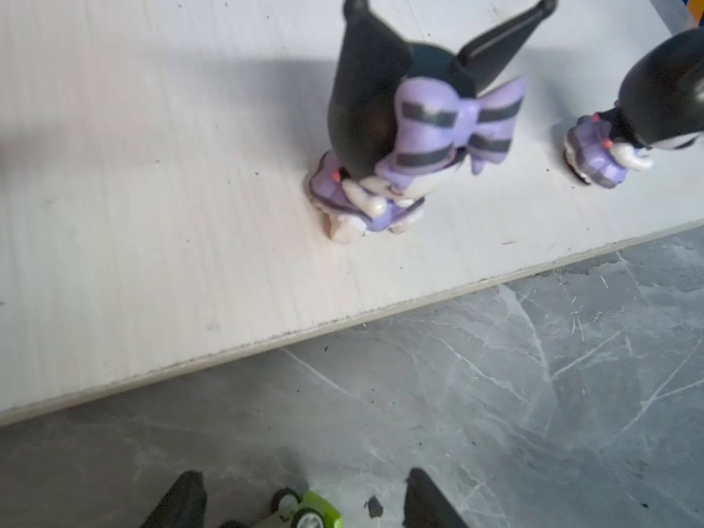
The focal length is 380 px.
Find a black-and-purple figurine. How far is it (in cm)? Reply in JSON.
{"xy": [410, 117], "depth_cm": 7.1}
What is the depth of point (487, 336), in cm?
19.8
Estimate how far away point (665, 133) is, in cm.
12.2
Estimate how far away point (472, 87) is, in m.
0.077
